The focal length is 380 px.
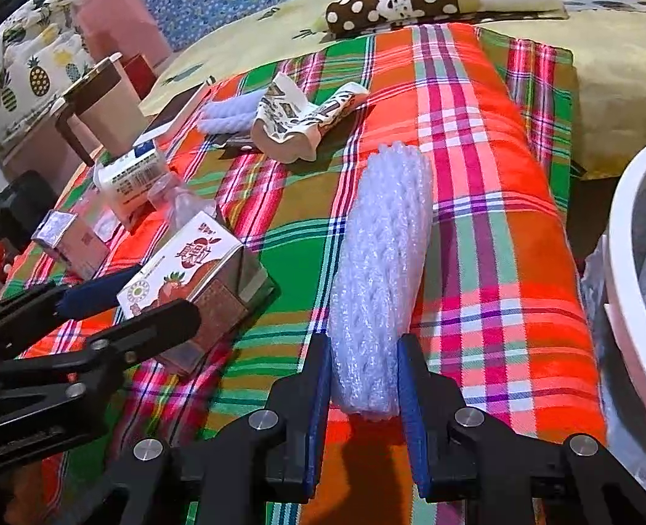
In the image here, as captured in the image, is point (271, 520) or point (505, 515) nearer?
point (505, 515)

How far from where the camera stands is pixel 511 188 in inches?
7.00

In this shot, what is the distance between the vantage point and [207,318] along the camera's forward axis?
0.176 meters

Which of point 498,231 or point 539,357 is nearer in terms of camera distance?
point 539,357

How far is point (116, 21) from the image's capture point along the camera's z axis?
1.254m

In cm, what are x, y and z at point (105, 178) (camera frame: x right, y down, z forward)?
(-18.8, -7.0, 28.2)

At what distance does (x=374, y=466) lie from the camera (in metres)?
0.123

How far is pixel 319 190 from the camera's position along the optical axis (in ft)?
0.771

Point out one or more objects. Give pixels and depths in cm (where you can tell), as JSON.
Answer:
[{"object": "foam net sleeve", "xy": [379, 275]}, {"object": "plaid cloth", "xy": [497, 225], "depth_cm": 16.7}, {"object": "bin", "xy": [632, 337], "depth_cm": 10.9}]

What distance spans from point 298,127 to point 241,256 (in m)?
0.102

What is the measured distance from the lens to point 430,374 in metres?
0.095

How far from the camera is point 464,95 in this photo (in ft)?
0.785

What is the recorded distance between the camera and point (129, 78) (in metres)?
1.213

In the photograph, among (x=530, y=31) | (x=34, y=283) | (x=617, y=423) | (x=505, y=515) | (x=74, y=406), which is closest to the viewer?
(x=505, y=515)

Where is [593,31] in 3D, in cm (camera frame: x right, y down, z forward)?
(43.3, -37.9, 41.6)

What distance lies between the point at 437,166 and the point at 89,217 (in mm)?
378

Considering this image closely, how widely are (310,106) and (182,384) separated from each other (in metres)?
0.230

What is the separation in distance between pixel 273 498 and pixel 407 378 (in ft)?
0.159
